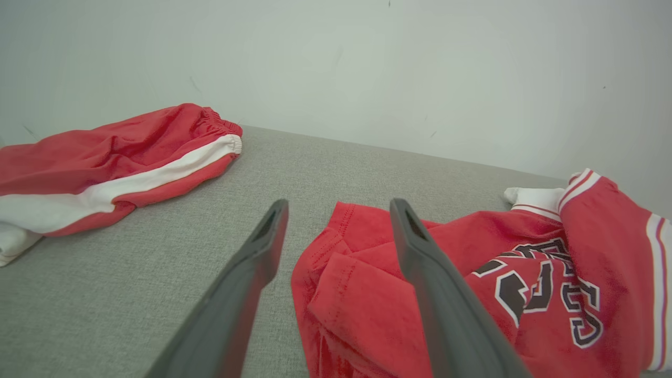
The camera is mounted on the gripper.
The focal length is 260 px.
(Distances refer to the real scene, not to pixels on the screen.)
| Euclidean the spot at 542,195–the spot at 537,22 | 0.43 m |
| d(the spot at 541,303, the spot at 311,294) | 0.18 m |
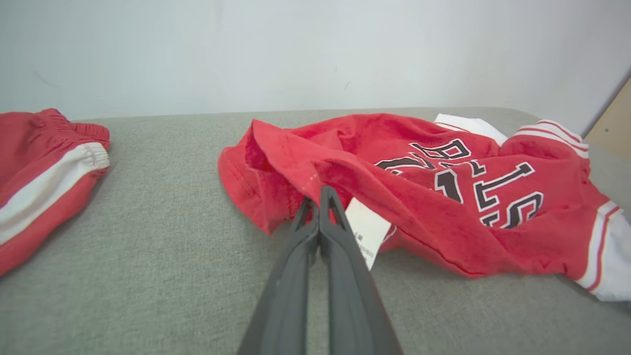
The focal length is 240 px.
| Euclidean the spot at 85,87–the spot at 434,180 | 0.56 m |
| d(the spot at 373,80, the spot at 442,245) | 0.49 m |
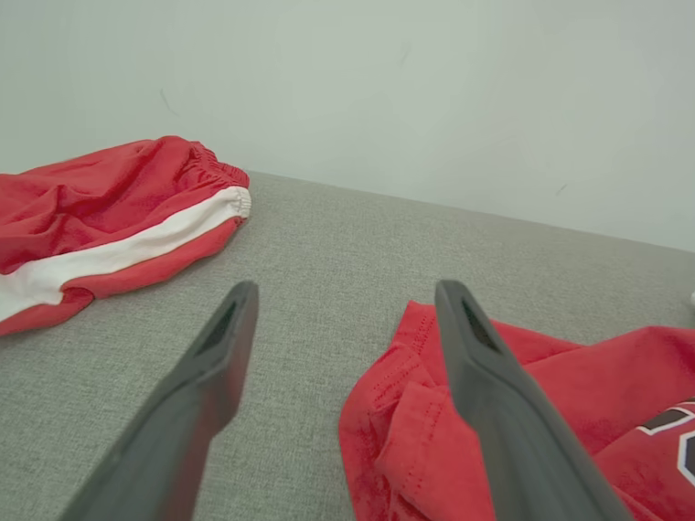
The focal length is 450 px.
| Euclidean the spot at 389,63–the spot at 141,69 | 0.32 m |
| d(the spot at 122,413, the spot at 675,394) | 0.28 m |
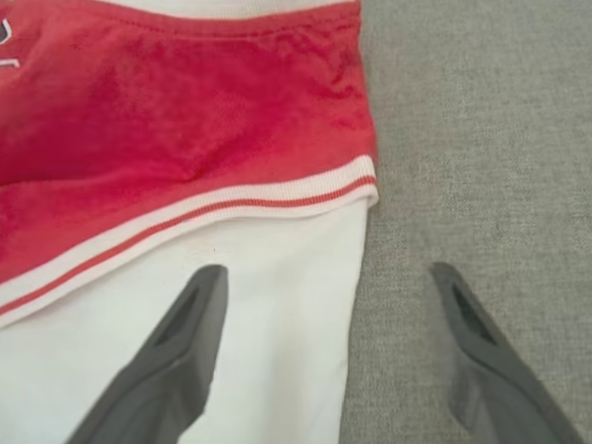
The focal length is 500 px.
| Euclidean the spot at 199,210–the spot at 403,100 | 0.09 m |
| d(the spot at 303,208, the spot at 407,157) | 0.04 m |
